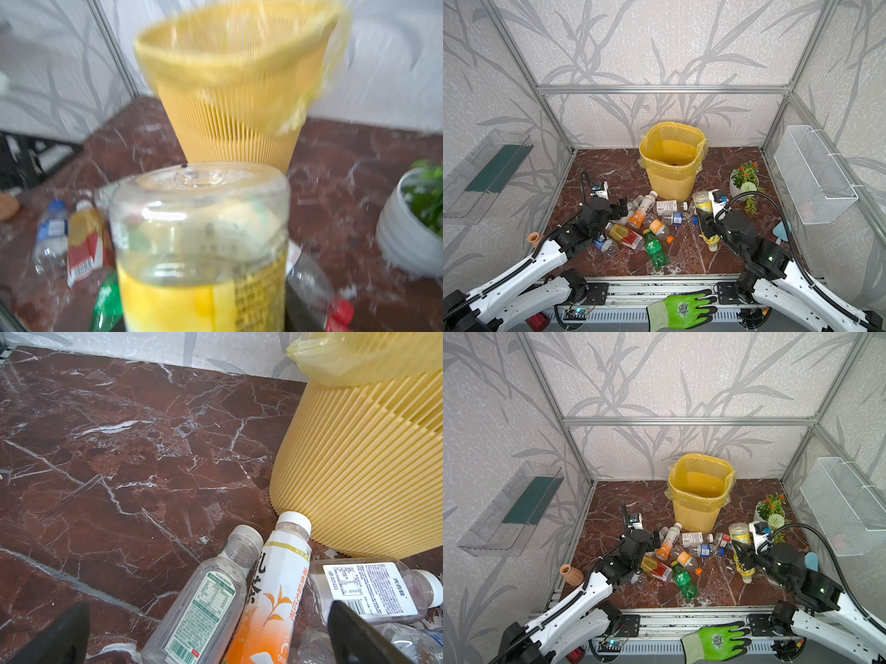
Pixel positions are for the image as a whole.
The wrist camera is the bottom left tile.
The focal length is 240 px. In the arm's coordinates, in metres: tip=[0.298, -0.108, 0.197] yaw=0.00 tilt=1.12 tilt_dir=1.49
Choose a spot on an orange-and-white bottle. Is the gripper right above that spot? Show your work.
Orange-and-white bottle: at (267, 611)
Going straight down, the gripper lands at: (181, 648)
Error right in the image ≈ 0.078 m
Error up in the image ≈ 0.027 m
Image right, in the arm's axes = (cos(yaw), sin(yaw)) = (cos(0.00), sin(0.00)) = (1.000, 0.000)
Image up, in the arm's axes = (-sin(yaw), cos(yaw)) = (0.000, 1.000)
Move = error right × image right + error up × image up = 0.078 × (1.000, 0.000) + 0.027 × (0.000, 1.000) = (0.078, 0.027) m
Target = tip + move = (0.298, -0.108) + (0.078, 0.027) = (0.376, -0.081) m
Distance to move = √(0.078² + 0.027²) = 0.083 m
Lined up (within 0.02 m)? 0.083 ≥ 0.02, so no
